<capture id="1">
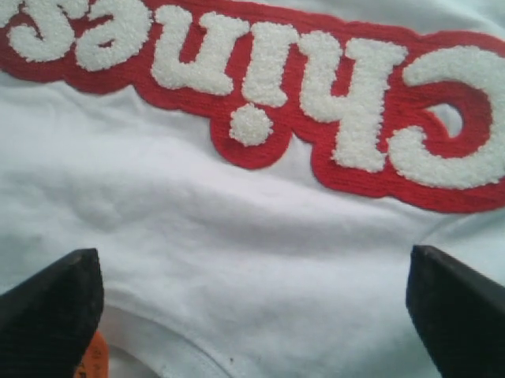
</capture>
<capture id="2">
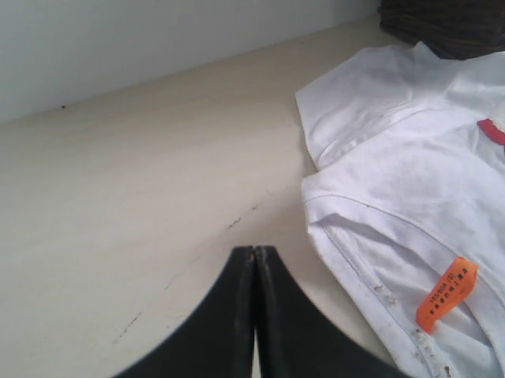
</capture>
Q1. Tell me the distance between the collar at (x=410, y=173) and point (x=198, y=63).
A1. 38.6 centimetres

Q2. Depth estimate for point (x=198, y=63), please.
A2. 59.6 centimetres

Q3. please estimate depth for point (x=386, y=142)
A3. 35.5 centimetres

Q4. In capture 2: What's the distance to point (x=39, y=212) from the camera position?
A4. 41.6 centimetres

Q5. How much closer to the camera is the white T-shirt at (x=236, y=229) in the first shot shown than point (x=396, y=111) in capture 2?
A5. 22.1 centimetres

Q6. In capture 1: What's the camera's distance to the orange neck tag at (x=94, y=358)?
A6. 14.5 centimetres

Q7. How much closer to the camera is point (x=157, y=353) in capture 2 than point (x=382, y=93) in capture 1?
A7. 12.2 centimetres

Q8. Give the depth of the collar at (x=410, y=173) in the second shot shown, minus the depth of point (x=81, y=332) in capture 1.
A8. 21.2 centimetres

